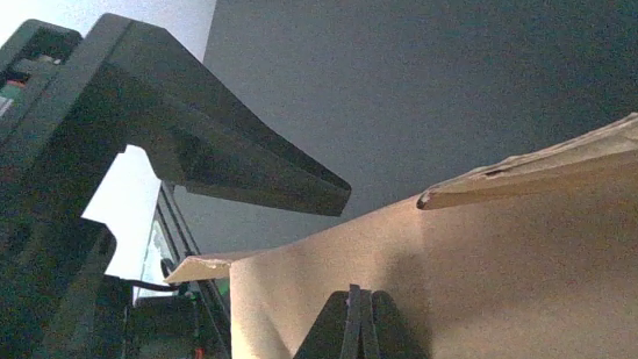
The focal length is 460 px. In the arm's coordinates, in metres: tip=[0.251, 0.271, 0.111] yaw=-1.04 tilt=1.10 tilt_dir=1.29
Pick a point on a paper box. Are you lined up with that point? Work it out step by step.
Paper box: at (535, 293)
Where the gripper would land if lowered vertically: (606, 296)
Error right in the image ≈ 0.024 m, after correcting for the viewing angle (in raw pixels, the point is left of the landing spot)
Error up in the image ≈ 0.004 m
Image right, in the arm's axes = (cos(yaw), sin(yaw)) = (cos(-1.04), sin(-1.04)) = (0.506, -0.862)
Image up, in the arm's axes = (-sin(yaw), cos(yaw)) = (0.862, 0.506)
Move = error right × image right + error up × image up = 0.024 × (0.506, -0.862) + 0.004 × (0.862, 0.506) = (0.016, -0.019) m
Goal = tip + move = (0.251, 0.271) + (0.016, -0.019) = (0.267, 0.252) m
Length of the move = √(0.016² + (-0.019)²) = 0.025 m
Lined up (within 0.02 m)? 0.025 ≥ 0.02, so no
